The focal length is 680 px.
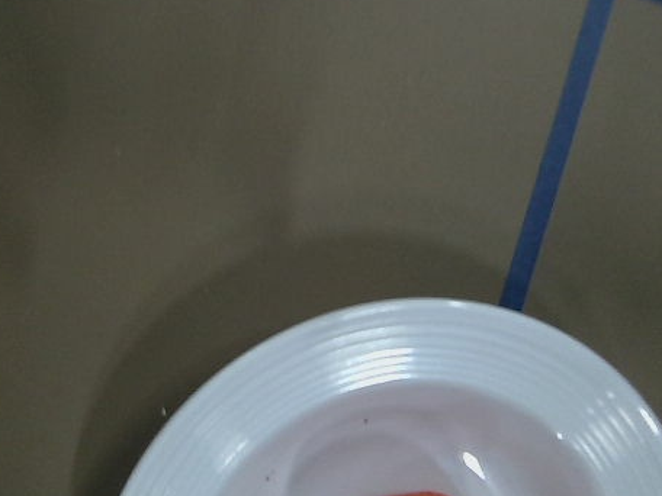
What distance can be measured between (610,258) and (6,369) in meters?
0.237

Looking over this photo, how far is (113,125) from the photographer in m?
0.237

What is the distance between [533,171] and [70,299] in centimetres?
18.3

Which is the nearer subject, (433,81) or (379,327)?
(379,327)

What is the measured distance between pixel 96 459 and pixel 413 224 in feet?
0.486

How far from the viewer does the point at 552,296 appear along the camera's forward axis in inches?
10.99

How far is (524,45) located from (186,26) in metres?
0.130

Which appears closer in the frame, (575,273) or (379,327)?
(379,327)

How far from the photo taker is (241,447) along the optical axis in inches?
8.99

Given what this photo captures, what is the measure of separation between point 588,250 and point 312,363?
0.417ft

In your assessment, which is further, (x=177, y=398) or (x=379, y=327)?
(x=177, y=398)

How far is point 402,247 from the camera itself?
0.867 feet

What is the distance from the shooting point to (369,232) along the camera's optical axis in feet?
0.856

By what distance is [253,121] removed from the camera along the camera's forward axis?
0.810ft

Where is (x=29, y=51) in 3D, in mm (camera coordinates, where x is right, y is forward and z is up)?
(-106, 228, 69)

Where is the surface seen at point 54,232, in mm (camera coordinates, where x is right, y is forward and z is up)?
(-100, 237, 5)

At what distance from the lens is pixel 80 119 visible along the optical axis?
23.4cm

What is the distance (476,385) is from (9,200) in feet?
0.585

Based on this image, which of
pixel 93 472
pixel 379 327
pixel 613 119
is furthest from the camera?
pixel 613 119

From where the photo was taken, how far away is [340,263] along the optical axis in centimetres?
26.0

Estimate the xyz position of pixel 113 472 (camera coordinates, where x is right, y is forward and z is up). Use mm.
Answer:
(-81, 250, -83)

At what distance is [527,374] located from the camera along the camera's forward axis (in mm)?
245

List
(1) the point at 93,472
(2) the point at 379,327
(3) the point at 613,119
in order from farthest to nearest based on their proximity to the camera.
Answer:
(3) the point at 613,119 > (1) the point at 93,472 > (2) the point at 379,327
